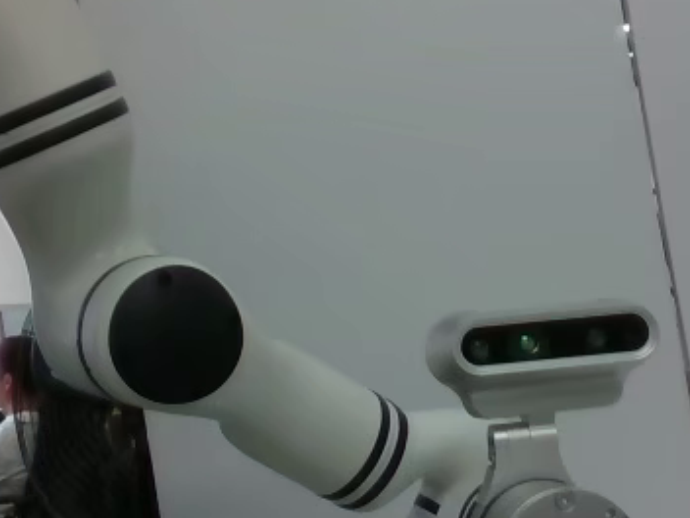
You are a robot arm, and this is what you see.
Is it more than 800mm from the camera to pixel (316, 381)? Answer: no
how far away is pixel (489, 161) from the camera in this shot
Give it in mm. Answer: 868mm
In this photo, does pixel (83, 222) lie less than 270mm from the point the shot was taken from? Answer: no
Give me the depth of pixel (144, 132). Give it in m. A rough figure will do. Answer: 0.89m
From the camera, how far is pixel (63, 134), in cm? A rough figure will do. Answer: 51cm
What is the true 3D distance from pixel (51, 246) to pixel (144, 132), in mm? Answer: 370mm
